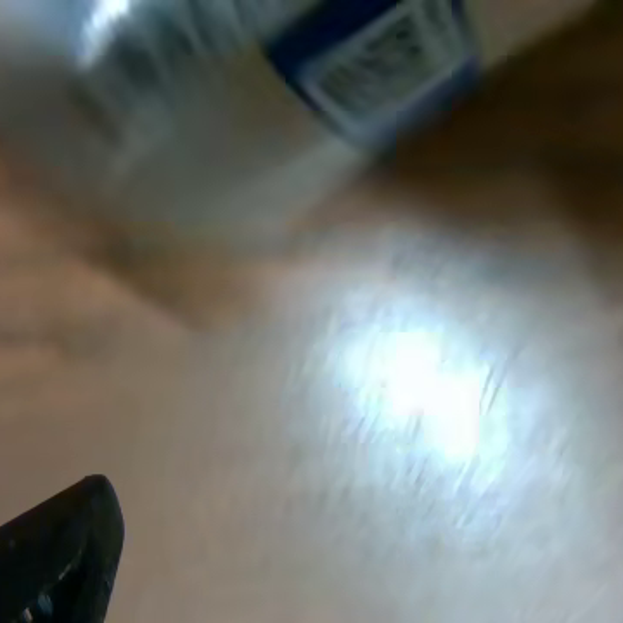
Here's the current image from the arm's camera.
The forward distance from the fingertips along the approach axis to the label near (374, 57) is 41 mm.
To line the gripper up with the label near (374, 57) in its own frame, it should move 3 mm left and 70 mm up.
